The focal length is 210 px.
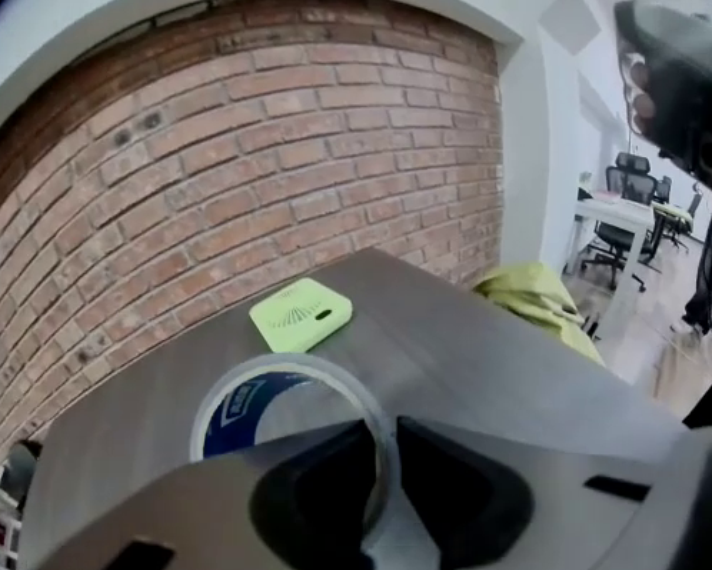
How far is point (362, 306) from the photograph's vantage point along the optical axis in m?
0.37

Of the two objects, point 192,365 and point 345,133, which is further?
point 345,133

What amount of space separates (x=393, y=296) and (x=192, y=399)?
37.2 cm

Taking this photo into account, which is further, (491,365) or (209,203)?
(209,203)

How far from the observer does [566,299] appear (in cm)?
43.7

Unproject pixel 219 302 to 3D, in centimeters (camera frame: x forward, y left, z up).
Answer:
(48.5, 33.0, -3.3)

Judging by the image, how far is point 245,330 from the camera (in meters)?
0.40

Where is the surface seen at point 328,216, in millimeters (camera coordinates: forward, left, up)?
(533, 70, 170)

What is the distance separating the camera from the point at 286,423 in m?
0.20

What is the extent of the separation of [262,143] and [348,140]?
0.19m

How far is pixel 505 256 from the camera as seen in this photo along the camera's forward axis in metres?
0.88

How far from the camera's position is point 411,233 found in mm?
656

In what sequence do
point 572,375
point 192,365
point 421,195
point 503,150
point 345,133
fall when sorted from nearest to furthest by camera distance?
point 572,375 < point 192,365 < point 345,133 < point 421,195 < point 503,150

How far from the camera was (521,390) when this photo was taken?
0.534ft

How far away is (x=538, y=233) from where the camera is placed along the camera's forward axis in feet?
2.28

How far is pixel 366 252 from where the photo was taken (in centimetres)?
58.7

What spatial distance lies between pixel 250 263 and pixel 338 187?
0.893 ft

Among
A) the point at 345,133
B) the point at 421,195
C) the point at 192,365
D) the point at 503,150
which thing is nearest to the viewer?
the point at 192,365

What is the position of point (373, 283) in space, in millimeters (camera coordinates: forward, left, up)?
(426, -35, 3)

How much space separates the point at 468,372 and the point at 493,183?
846mm

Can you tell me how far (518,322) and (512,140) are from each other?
0.82 meters

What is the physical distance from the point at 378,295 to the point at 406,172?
0.40 metres

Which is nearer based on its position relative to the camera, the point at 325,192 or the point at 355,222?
the point at 325,192
